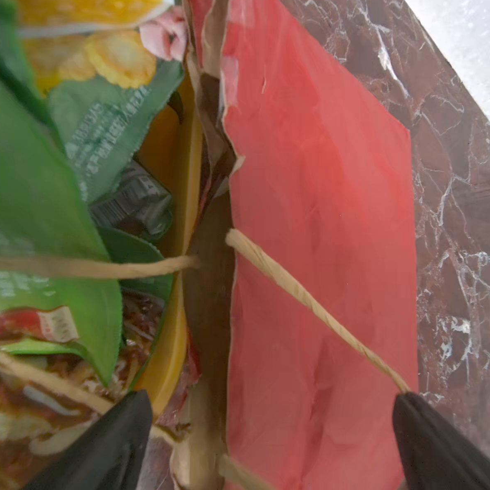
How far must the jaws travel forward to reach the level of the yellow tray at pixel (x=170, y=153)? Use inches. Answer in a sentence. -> The forward offset of the yellow tray at pixel (x=170, y=153) from the gripper's fingertips along the tool axis is 3.3 inches.
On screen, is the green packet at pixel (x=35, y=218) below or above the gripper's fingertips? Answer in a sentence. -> The green packet at pixel (x=35, y=218) appears above the gripper's fingertips in the shot.
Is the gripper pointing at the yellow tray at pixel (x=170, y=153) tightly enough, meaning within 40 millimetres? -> No.
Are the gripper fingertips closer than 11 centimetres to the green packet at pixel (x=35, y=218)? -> Yes.
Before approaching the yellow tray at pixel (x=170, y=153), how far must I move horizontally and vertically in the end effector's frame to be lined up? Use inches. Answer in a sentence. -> The alignment correction needed for the yellow tray at pixel (x=170, y=153) in the end effector's frame is 2.1 inches left and 2.5 inches up.
